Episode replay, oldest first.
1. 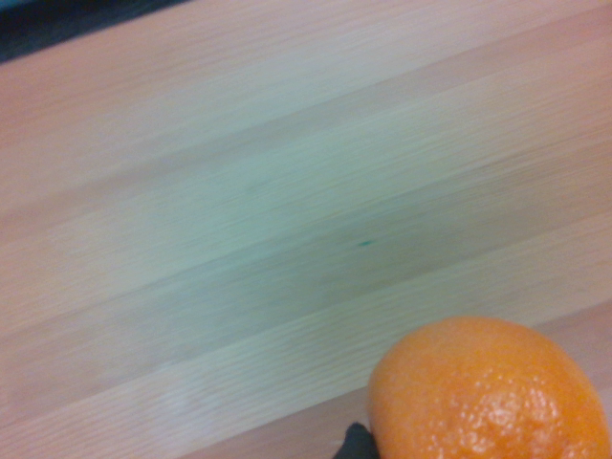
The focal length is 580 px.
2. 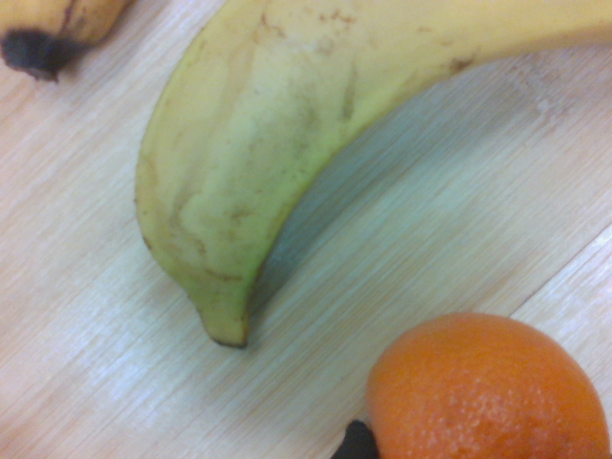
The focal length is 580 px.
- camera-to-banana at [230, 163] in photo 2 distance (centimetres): 11.5
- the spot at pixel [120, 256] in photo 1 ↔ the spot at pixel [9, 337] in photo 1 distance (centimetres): 6.5
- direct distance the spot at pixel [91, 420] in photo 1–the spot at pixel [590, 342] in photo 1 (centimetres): 25.5
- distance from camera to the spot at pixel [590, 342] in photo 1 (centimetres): 30.2
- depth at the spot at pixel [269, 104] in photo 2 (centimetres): 11.2
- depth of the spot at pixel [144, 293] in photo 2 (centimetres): 14.8
